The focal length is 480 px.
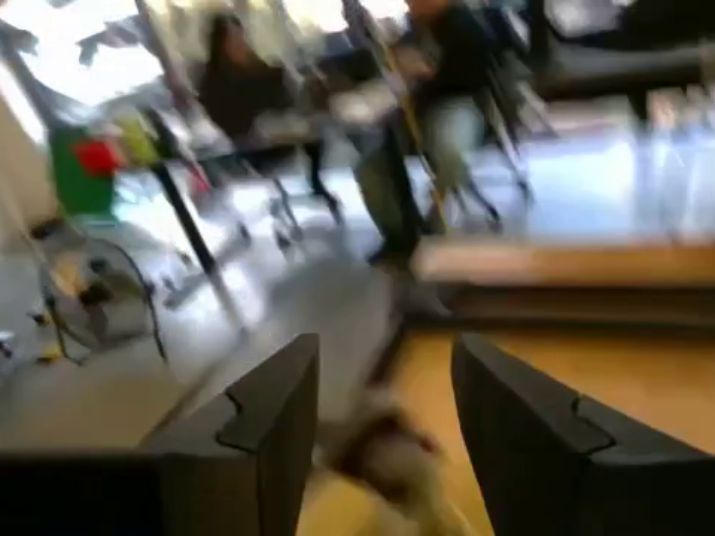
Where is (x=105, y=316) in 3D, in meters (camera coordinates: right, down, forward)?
(-1.205, 0.231, 2.257)

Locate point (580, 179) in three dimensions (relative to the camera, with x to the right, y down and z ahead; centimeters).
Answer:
(110.9, -44.2, 243.0)

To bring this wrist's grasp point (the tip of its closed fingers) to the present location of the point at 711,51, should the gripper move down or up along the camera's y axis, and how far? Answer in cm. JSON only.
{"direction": "up", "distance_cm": 25.7}

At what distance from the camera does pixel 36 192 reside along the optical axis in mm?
4104

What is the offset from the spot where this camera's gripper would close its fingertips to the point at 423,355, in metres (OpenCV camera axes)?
(0.055, 0.062, 0.348)

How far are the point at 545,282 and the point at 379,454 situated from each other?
0.336 m

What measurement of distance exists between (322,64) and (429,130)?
1.688ft

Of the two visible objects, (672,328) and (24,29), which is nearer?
(672,328)

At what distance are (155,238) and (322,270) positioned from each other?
1636 mm

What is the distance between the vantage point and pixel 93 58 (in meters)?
3.690

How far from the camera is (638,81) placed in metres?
0.575

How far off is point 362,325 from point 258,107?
983 mm

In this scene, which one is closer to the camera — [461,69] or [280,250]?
[461,69]

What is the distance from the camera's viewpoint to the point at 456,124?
206.4 cm

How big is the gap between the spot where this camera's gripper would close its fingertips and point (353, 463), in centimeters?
10.2

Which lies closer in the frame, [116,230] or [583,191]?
[583,191]

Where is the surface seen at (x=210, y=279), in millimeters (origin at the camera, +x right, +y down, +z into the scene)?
(-856, 65, 2785)

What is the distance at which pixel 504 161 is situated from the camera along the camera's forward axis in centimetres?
246.8

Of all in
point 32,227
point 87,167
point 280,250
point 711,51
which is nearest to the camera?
point 711,51

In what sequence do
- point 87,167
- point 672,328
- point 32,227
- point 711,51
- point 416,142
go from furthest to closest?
point 32,227
point 87,167
point 416,142
point 711,51
point 672,328

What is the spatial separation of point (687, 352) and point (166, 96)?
3.925 metres

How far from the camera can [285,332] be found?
2.103 m

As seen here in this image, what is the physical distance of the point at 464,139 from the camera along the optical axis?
2079mm

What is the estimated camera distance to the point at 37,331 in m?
2.696

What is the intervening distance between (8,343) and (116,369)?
0.937 m

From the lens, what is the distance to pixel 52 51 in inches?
148.86

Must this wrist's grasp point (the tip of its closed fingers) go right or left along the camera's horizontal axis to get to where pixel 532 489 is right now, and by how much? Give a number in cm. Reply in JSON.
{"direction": "right", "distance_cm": 1.8}
